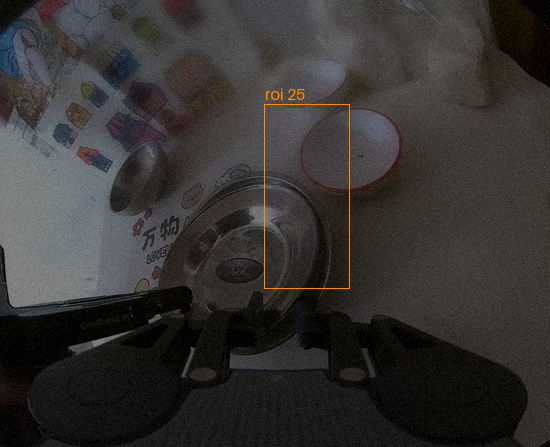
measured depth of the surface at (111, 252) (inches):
15.2
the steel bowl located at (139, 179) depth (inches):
13.9
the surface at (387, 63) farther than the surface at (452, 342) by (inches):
2.5
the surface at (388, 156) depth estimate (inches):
7.6
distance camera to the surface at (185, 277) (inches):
8.1
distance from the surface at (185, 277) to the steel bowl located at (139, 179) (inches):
9.6
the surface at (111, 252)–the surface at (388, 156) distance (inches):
17.8
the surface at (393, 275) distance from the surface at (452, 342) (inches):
2.8
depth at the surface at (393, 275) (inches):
6.9
